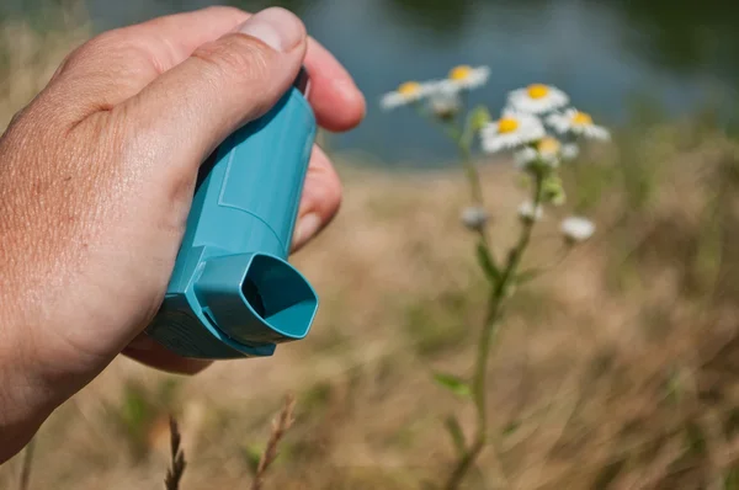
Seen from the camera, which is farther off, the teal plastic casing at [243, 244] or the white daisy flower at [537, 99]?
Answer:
Of the teal plastic casing at [243, 244] and the white daisy flower at [537, 99], the more distant from the viewpoint is the white daisy flower.
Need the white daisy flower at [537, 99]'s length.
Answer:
End to end, the white daisy flower at [537, 99] spans about 1.7 centimeters.
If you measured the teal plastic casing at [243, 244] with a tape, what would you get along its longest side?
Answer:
A ruler laid along the teal plastic casing at [243, 244] would read about 6.7 centimeters.
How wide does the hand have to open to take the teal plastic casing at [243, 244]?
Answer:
The span of the teal plastic casing at [243, 244] from edge to edge is 3.1 centimeters.
